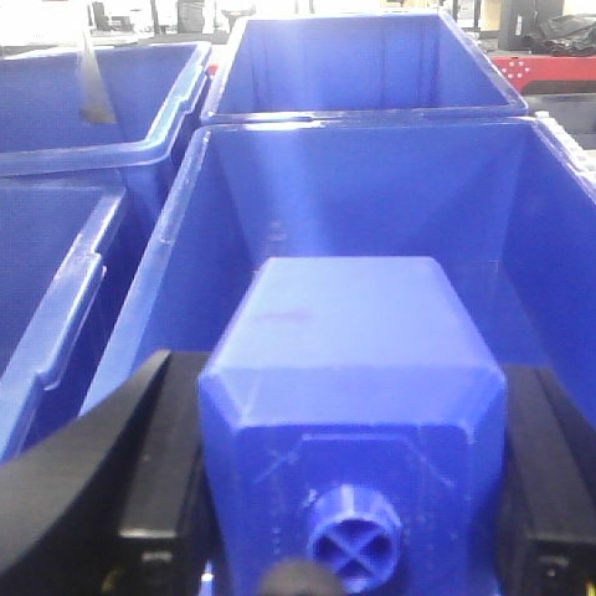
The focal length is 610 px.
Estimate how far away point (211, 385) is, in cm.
7.9
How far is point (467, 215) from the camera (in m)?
0.669
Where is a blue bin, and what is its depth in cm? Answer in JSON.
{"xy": [345, 65], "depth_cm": 103.7}
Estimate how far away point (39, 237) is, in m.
0.532
